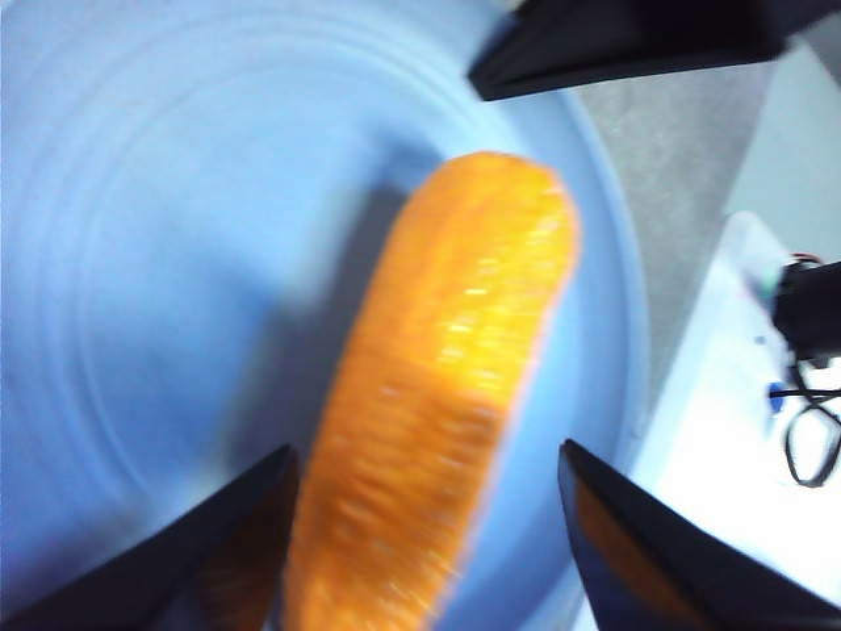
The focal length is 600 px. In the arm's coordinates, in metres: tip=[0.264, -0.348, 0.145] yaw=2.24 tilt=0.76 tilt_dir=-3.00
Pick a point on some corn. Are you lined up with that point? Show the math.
Corn: at (440, 396)
Where the gripper would land if it went straight down: (292, 473)
Offset right in the image: about 0.022 m
Offset up in the image: about 0.020 m
Image right, in the arm's axes = (cos(yaw), sin(yaw)) = (cos(2.24), sin(2.24)) = (-0.620, 0.784)
Image up, in the arm's axes = (-sin(yaw), cos(yaw)) = (-0.784, -0.620)
Move = offset right * image right + offset up * image up = 0.022 * (-0.620, 0.784) + 0.020 * (-0.784, -0.620) = (-0.029, 0.005) m
New position = tip + move = (0.264, -0.348) + (-0.029, 0.005) = (0.235, -0.343) m
Distance to move = sqrt((-0.029)^2 + 0.005^2) = 0.029 m
Lined up (within 0.02 m)? 0.029 >= 0.02, so no
